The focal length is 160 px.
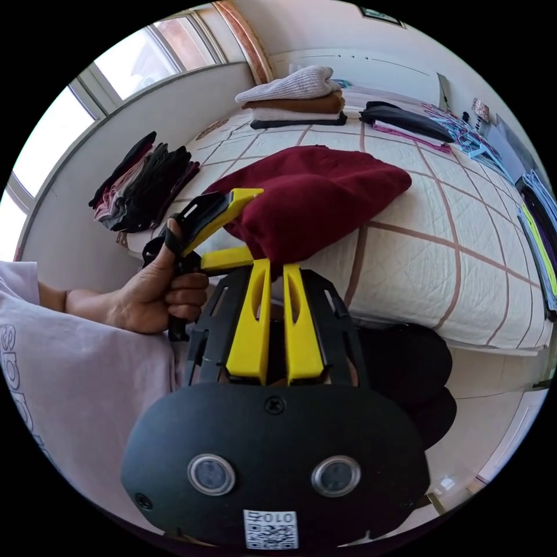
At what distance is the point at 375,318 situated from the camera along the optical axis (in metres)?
0.26

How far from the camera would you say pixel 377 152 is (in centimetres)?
30.3

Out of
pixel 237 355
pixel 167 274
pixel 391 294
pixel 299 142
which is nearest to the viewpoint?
pixel 237 355

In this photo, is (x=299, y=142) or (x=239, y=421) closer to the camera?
(x=239, y=421)

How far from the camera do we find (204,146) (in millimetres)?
601

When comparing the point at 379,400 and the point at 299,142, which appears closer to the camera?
the point at 379,400

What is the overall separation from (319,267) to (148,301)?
0.26 metres

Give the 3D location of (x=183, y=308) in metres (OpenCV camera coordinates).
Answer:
(-0.123, 0.030, 0.187)

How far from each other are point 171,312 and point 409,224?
0.41 meters

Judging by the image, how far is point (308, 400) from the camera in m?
0.05

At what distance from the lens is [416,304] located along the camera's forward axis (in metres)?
0.21

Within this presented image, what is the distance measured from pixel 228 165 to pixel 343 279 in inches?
19.96

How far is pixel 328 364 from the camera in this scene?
0.06m

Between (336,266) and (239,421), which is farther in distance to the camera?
(336,266)

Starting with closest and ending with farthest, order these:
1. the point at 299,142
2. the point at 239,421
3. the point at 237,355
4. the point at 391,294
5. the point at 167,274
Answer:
1. the point at 239,421
2. the point at 237,355
3. the point at 167,274
4. the point at 391,294
5. the point at 299,142

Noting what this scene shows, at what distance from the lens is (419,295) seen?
205mm

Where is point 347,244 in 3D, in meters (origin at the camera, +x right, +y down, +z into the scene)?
(0.111, -0.066, 0.247)

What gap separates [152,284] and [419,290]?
0.39 meters

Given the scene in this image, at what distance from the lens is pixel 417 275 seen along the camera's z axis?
8.06 inches

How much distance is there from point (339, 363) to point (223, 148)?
0.80 metres

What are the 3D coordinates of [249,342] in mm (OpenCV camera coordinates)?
(-13, 26, 69)

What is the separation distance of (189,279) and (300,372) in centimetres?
18.6

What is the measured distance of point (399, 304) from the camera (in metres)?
0.22
